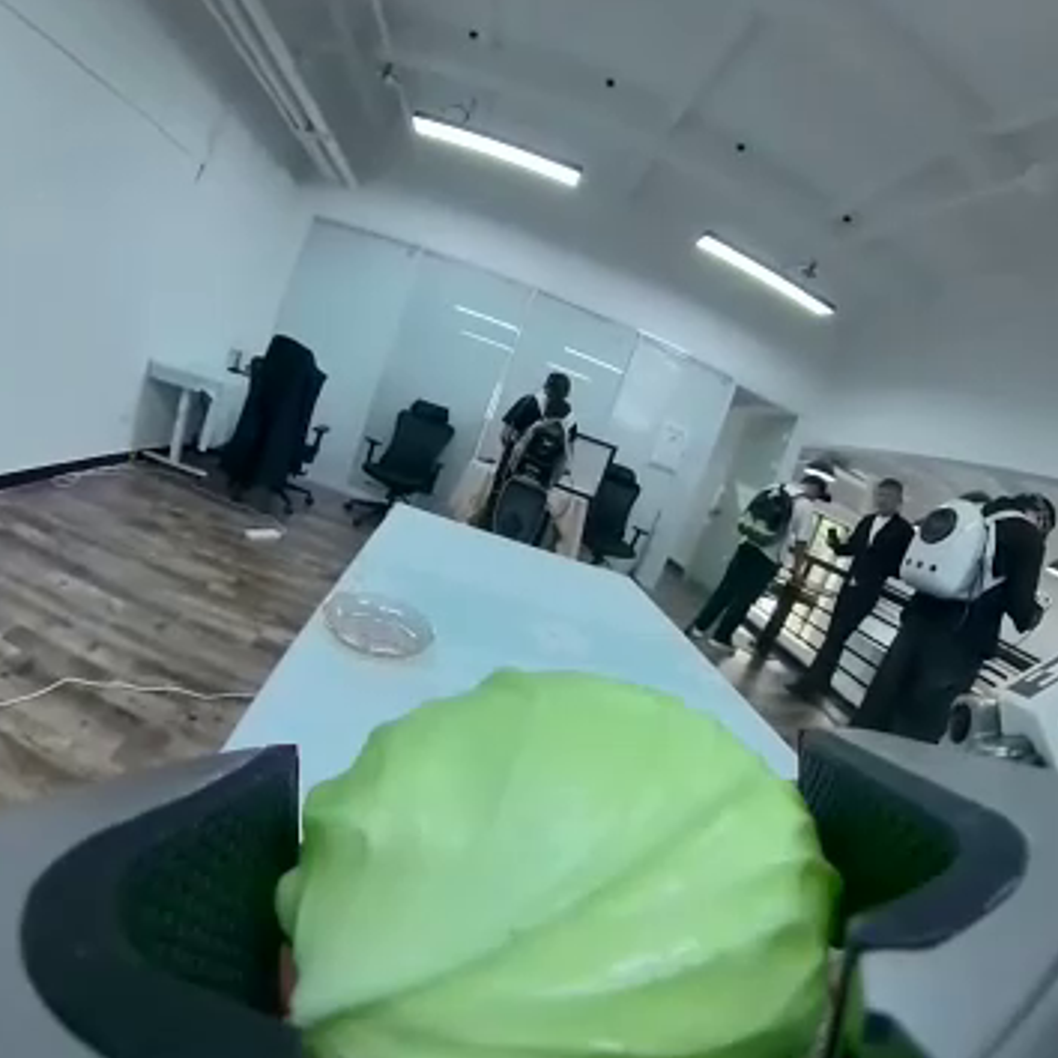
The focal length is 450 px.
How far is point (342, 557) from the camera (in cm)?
261.0
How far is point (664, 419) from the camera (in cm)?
438.4
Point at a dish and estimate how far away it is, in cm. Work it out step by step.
Location: (384, 629)
Edge pixels: (320, 613), (431, 638)
Span in the image = √((431 - 320)² + (638 - 613)²) = 114 px
Real span ≈ 15.9 cm
Depth = focal length × real span / span in the image = 450 × 15.9 / 114 = 62.8 cm
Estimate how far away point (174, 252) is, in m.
2.176
